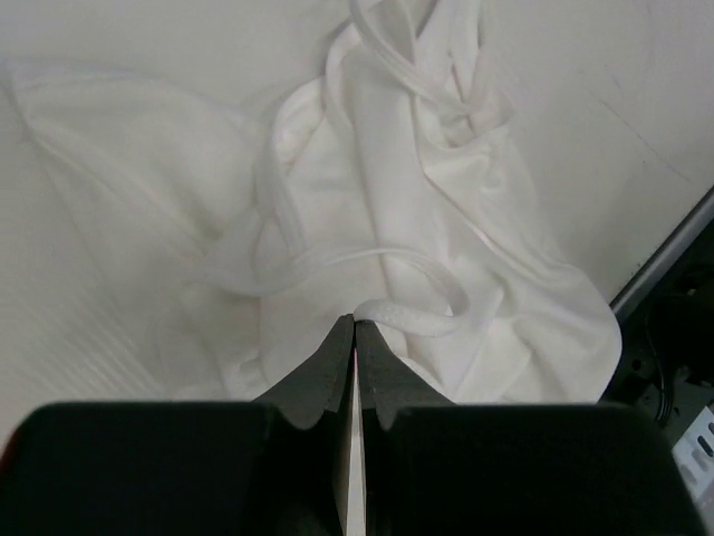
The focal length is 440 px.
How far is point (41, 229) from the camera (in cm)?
18.0
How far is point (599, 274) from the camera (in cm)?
24.7
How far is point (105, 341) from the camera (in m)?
0.187
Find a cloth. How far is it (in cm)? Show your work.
Pixel: (190, 239)
Edges: (9, 223), (536, 197)
Span in pixels = sqrt((536 - 9)**2 + (223 - 197)**2) = 528 px
Real span ~ 24.7 cm
Distance from the camera = focal length * real span / span in pixels = 440 * 24.7 / 528 = 20.6 cm
